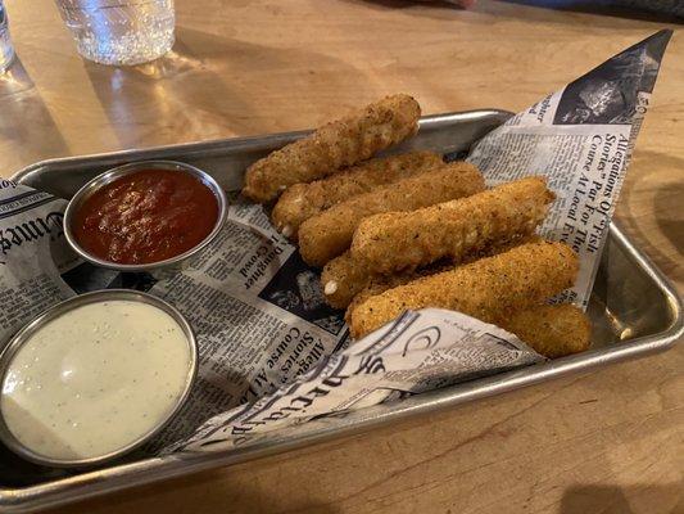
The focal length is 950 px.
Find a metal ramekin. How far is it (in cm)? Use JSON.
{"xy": [130, 171], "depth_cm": 39.4}
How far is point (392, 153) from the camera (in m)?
0.428
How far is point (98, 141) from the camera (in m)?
0.453
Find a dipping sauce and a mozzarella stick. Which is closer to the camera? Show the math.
Dipping sauce: pixel (145, 217), depth ≈ 38.1 cm
Mozzarella stick: pixel (478, 288), depth ≈ 34.1 cm
Compare the depths: 34.1 < 38.1
Closer: mozzarella stick
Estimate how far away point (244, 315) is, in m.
0.370
